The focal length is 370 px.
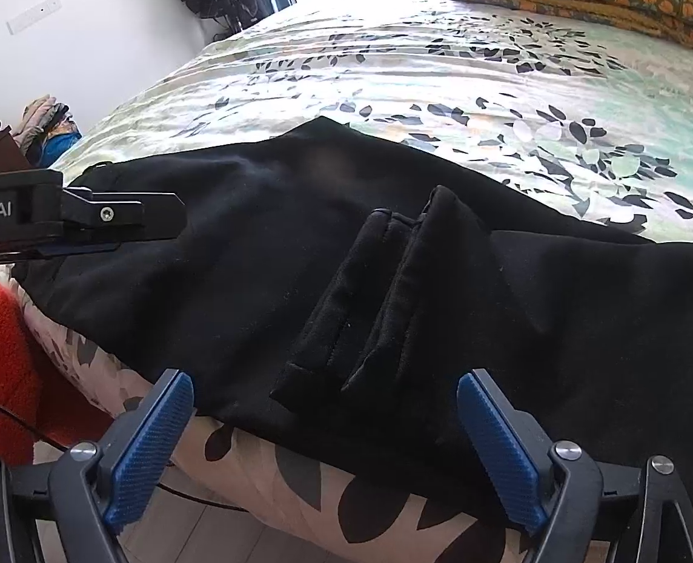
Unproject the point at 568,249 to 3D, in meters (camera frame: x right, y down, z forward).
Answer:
(0.120, -0.017, 0.175)

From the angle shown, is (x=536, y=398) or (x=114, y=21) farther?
(x=114, y=21)

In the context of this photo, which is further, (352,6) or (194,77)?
(352,6)

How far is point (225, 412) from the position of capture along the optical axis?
0.174 m

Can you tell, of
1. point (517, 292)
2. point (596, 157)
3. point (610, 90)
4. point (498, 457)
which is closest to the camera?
point (498, 457)

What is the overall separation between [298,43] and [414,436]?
0.784 metres

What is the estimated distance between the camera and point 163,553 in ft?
1.622

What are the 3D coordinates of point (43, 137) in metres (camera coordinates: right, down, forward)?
(-1.320, -0.633, 1.144)

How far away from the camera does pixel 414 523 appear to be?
0.138 m

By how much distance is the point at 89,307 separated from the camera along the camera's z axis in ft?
0.662

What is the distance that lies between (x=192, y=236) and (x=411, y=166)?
16.1 centimetres

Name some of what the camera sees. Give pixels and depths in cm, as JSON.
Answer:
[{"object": "leg hems", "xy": [366, 304], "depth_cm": 17.1}]

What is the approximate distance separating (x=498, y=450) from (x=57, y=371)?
39.1 centimetres

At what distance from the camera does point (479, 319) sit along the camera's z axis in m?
0.164

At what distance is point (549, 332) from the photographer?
0.159 metres

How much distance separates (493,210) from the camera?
227 mm

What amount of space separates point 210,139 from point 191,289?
0.898ft

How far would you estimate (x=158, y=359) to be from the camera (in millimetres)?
193
